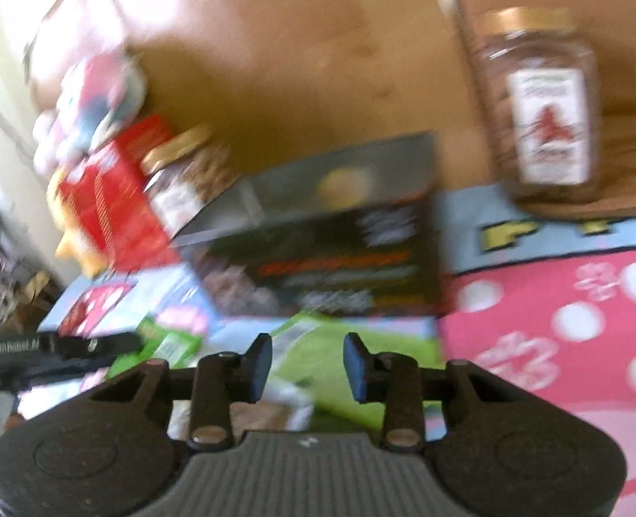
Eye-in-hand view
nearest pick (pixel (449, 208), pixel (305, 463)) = pixel (305, 463)
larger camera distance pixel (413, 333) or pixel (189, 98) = pixel (189, 98)
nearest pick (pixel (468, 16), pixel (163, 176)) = pixel (468, 16)
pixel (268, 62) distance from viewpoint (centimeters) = 34
